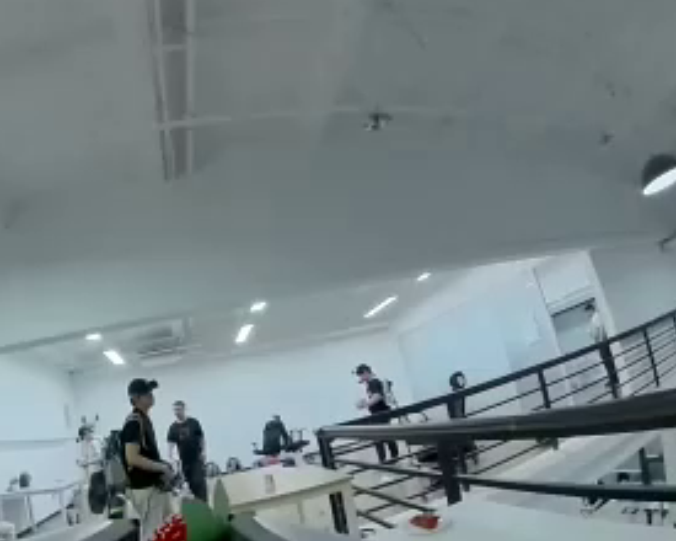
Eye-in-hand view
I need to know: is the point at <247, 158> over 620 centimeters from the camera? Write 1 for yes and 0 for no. 0
